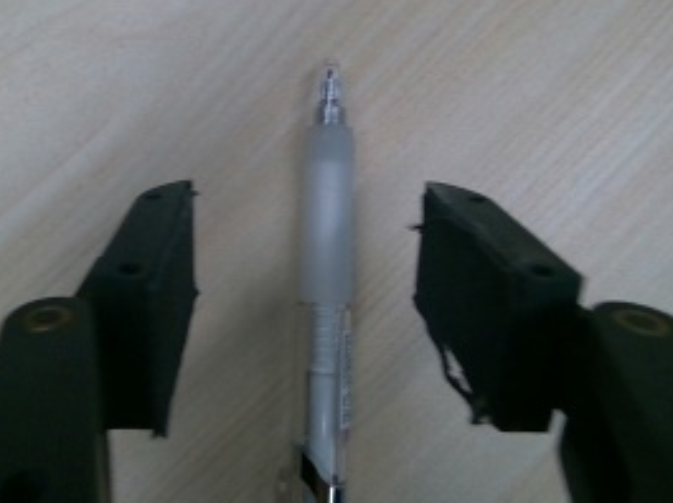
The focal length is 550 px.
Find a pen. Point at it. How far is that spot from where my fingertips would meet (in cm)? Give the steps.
Where the fingertips would meet: pixel (311, 229), depth ≈ 11.2 cm
Pen: pixel (326, 273), depth ≈ 12.0 cm
Ahead = object depth - fingertip depth = 12.0 - 11.2 = 0.8 cm
Right of the fingertips ≈ 0.4 cm
Down from the fingertips ≈ 1.0 cm
Straight-line distance = sqrt(ahead^2 + right^2 + down^2) = sqrt(0.8^2 + 0.4^2 + 1.0^2) = 1.3 cm
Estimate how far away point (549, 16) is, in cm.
13.2
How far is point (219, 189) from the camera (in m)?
0.128
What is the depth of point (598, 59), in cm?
13.1
